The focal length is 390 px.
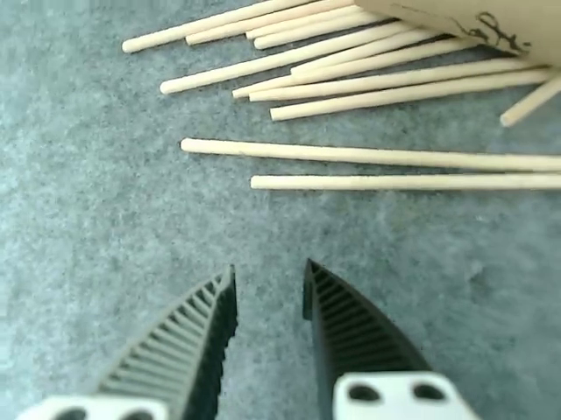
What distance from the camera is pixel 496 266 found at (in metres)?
0.151

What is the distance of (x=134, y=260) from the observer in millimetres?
167

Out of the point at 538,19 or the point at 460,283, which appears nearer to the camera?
the point at 538,19

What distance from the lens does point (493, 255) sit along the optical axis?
153 millimetres

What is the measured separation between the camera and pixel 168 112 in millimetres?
185

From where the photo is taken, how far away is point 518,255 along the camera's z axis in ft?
0.497

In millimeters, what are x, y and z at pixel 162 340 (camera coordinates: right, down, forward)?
(-27, 31, 94)

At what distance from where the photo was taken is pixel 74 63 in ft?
0.654

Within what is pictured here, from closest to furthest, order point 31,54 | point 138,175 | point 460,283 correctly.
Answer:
point 460,283, point 138,175, point 31,54

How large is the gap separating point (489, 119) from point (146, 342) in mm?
157

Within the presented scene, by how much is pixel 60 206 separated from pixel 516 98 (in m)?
0.204

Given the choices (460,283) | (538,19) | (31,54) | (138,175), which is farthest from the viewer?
(31,54)

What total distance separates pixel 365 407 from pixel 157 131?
151mm

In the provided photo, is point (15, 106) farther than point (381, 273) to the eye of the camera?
Yes

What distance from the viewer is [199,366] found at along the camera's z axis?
0.281 ft

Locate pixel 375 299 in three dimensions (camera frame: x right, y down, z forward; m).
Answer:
(0.037, 0.034, 0.153)

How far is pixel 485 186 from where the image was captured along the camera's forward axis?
0.156 meters

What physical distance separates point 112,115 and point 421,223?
14.8 cm

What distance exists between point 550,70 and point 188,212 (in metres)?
0.164

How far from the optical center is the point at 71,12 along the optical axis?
209 mm

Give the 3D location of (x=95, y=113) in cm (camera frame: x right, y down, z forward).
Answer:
(-8.7, -4.7, 19.0)

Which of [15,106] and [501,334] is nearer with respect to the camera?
[501,334]

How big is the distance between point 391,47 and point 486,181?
73 millimetres
